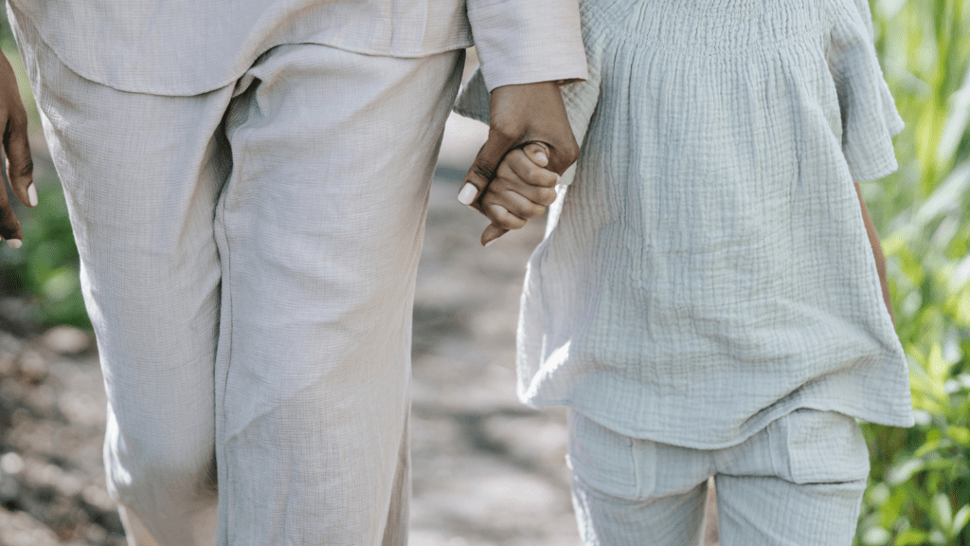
Input: Please report the distance between the lens and the child's light blue pants. Report lengths in feet. Roughly is fine.
Output: Somewhere near 5 ft.
Input: How far into the scene is the white linen trousers, counting from the camera? Report lengths in feet. Roughly is fine.
Output: Close to 5 ft.
Input: I want to know how far the spot at pixel (x=661, y=263) is from the camera. Report lengths in feet. Roughly is fine.
Output: Looks like 5 ft.
Input: camera to the spot at pixel (x=180, y=460) distance pls
Report lengths in feet. Roughly is fine.
Output: I'd say 5 ft.
Input: What's the depth of the spot at pixel (x=873, y=121) in this frame? Report lengths in feet. Roughly is fine.
Output: Depth: 5 ft.
